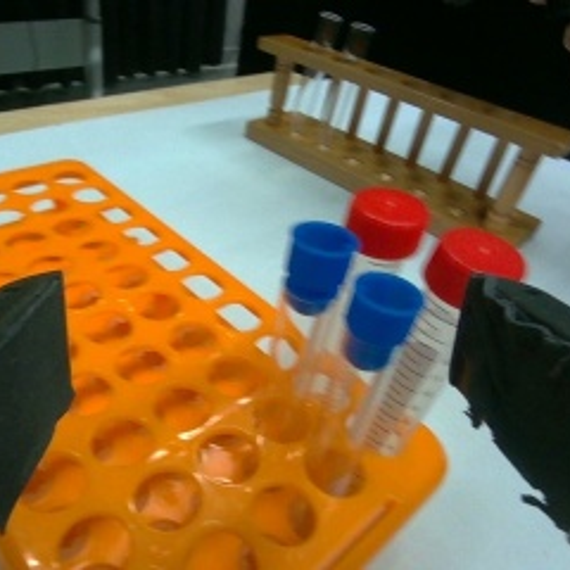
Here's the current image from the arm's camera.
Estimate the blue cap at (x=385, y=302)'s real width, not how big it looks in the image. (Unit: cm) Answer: Around 1.3 centimeters.
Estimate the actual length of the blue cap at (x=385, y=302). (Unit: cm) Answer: Around 2.3 centimeters.
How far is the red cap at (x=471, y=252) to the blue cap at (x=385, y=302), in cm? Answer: Around 2.4 centimeters.
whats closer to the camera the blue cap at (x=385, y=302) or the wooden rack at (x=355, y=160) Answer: The blue cap.
